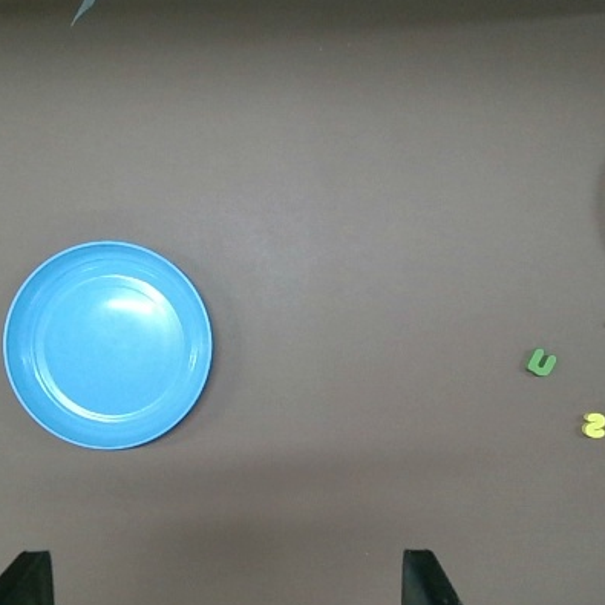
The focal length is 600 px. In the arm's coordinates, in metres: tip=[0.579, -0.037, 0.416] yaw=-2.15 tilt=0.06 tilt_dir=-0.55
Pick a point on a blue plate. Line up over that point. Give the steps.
Blue plate: pixel (106, 333)
Where the gripper would land: (258, 388)
Offset right in the image ≈ -0.146 m
Offset up in the image ≈ 0.057 m
Image right, in the arm's axes = (cos(yaw), sin(yaw)) = (cos(-2.15), sin(-2.15)) = (-0.547, -0.837)
Image up, in the arm's axes = (-sin(yaw), cos(yaw)) = (0.837, -0.547)
Move = offset right × image right + offset up × image up = -0.146 × (-0.547, -0.837) + 0.057 × (0.837, -0.547) = (0.128, 0.091) m
Goal = tip + move = (0.579, -0.037) + (0.128, 0.091) = (0.707, 0.054) m
Distance to move = √(0.128² + 0.091²) = 0.157 m
Lined up to begin with (within 0.02 m)? 0.157 ≥ 0.02, so no
